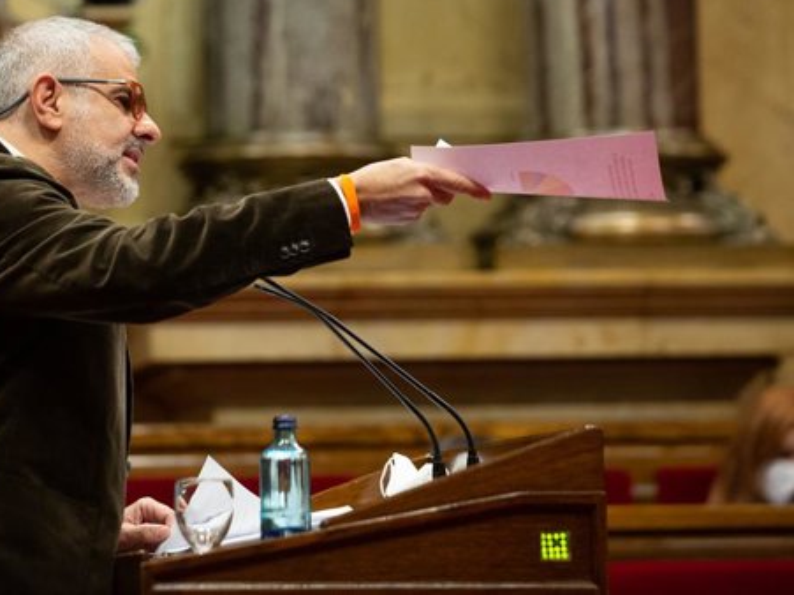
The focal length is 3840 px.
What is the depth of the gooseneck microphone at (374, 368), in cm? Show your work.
Edges: (271, 279), (451, 471)
True size parallel to the image plane ≈ 35.7 cm
Apparent size = sqrt((451 - 271)^2 + (471 - 279)^2) = 263 px
Distance = focal length * true size / apparent size = 3840 * 35.7 / 263 = 521.2 cm
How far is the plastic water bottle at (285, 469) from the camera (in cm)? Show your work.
Edges: (283, 414), (286, 536)
True size parallel to the image plane ≈ 15.7 cm
Apparent size = sqrt((286 - 283)^2 + (536 - 414)^2) = 122 px
Distance = focal length * true size / apparent size = 3840 * 15.7 / 122 = 494.2 cm
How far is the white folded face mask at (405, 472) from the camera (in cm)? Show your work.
Edges: (379, 474), (432, 474)
True size parallel to the image plane ≈ 7.5 cm
Apparent size = 432 - 379 = 53 px
Distance = focal length * true size / apparent size = 3840 * 7.5 / 53 = 543.4 cm
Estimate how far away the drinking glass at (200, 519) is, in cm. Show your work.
Edges: (203, 477), (203, 553)
True size parallel to the image plane ≈ 9.8 cm
Apparent size = 553 - 477 = 76 px
Distance = focal length * true size / apparent size = 3840 * 9.8 / 76 = 495.2 cm
